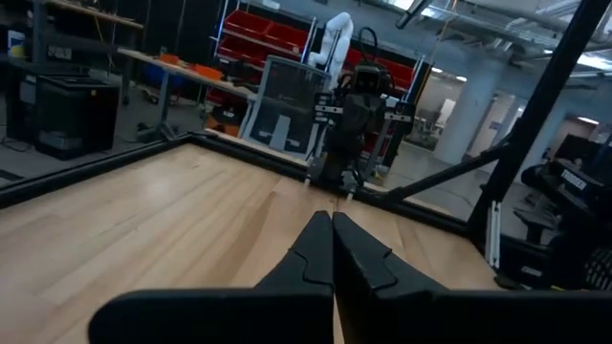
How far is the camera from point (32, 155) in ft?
7.177

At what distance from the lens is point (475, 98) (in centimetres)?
454.6

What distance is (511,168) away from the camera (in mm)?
696

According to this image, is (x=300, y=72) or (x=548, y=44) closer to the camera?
(x=300, y=72)

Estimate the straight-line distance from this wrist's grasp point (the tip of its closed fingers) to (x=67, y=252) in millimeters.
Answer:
347

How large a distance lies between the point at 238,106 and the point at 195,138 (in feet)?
8.365

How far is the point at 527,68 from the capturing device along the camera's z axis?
443.3 cm

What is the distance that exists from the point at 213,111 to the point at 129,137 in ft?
2.746

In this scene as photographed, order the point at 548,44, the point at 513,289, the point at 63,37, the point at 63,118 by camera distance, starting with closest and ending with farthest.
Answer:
the point at 513,289
the point at 63,118
the point at 63,37
the point at 548,44

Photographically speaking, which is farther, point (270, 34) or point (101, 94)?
point (270, 34)

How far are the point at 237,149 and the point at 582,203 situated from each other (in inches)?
33.77

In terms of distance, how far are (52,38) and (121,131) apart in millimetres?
1099

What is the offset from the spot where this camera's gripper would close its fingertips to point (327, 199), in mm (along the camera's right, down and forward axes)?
(34, 36, 593)

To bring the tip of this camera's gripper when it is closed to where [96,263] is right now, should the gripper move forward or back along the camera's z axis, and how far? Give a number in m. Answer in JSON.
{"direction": "forward", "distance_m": 0.213}

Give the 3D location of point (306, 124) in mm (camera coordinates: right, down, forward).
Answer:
(-13, -372, 2298)

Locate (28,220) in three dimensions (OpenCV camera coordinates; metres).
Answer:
(-0.321, 0.052, 0.351)

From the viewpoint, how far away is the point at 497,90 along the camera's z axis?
177.18 inches

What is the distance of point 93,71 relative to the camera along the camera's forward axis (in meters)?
3.383

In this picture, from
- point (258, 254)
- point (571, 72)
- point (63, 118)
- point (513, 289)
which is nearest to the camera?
point (258, 254)

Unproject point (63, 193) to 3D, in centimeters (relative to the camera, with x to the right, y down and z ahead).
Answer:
(-33.5, 2.5, 42.0)

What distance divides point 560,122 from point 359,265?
590.4 cm

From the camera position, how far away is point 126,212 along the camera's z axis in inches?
16.60

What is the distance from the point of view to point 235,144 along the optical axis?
0.821 metres

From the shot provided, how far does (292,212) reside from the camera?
0.582 m

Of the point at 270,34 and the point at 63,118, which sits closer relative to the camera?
the point at 63,118

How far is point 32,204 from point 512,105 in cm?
537.4

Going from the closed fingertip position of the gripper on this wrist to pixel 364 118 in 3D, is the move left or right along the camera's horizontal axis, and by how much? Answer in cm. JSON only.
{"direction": "right", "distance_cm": 8.1}
